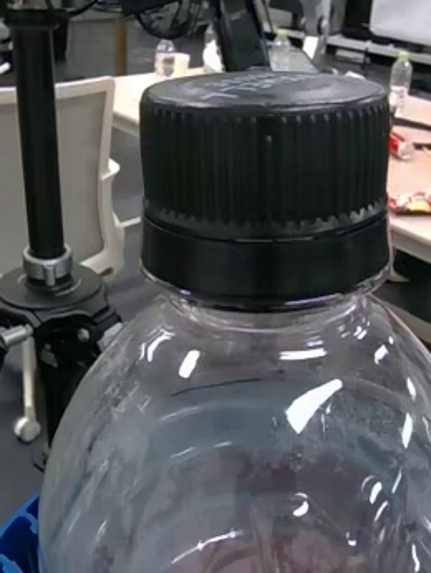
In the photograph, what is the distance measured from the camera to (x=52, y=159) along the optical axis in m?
0.57

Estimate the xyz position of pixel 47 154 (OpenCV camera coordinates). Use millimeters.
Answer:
(-144, -114, 569)

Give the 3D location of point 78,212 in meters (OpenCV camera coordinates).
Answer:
(-0.367, -0.201, 1.792)

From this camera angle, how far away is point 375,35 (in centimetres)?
637.9

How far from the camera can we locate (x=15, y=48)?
0.52 m

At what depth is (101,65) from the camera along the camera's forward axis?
568.2 centimetres

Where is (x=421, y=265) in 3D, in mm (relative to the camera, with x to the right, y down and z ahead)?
(872, -88, 2681)

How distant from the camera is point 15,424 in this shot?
1.86 m

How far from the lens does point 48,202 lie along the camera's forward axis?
591 mm

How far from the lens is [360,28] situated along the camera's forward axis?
6.57 m

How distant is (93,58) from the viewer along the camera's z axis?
579.7 centimetres

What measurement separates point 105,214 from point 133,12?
1.37 meters

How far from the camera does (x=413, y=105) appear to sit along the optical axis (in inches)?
89.31
